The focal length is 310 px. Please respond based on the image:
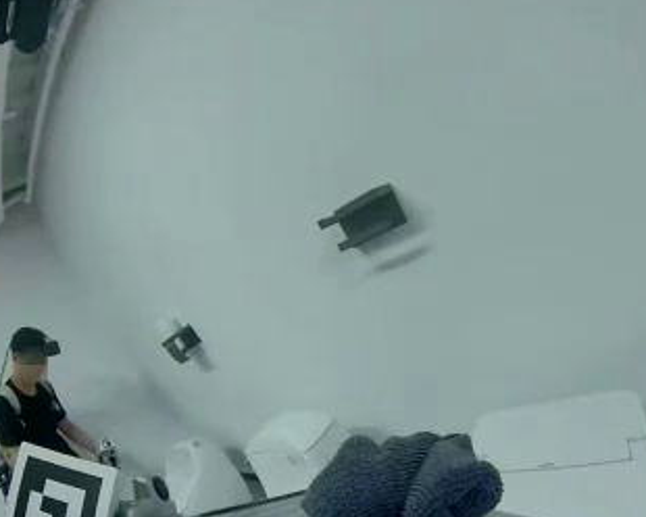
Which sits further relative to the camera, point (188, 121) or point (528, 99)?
point (188, 121)

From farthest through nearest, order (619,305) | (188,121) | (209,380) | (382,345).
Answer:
1. (209,380)
2. (188,121)
3. (382,345)
4. (619,305)

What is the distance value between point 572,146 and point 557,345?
1.532 ft

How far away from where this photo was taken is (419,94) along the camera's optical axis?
650 millimetres

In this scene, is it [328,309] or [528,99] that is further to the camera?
[328,309]

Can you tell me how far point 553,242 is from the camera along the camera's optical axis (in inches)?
22.50

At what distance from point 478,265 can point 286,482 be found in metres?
0.919

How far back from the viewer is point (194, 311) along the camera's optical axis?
1.392m

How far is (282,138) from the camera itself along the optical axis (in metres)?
0.872

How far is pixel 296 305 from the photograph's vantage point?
1.048 m

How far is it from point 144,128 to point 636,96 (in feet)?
4.689

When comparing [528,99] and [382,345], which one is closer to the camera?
[528,99]

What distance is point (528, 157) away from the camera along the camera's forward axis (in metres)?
0.561

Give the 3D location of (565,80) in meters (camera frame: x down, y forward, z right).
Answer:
(-0.373, 0.479, 0.422)

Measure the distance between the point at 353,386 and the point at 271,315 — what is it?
1.261 ft

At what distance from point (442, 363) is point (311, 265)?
484mm

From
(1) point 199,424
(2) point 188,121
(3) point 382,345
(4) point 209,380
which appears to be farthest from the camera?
(1) point 199,424

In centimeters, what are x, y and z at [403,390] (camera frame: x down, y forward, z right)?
(42.3, 92.9, 25.0)

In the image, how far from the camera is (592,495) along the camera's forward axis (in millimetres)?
306

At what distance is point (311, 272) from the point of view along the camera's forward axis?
0.968 meters

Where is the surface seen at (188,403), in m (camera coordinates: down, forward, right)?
(0.856, 1.853, -0.890)

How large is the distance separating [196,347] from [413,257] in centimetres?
118.7

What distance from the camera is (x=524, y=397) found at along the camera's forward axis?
27.61 inches
